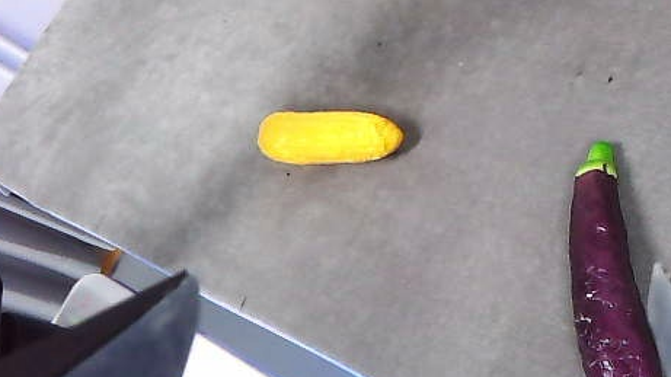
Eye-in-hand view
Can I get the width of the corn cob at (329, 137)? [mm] 41 mm
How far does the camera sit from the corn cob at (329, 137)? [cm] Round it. 50 cm
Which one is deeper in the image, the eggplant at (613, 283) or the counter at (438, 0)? The counter
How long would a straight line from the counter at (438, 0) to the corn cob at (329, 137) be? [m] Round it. 0.16 m
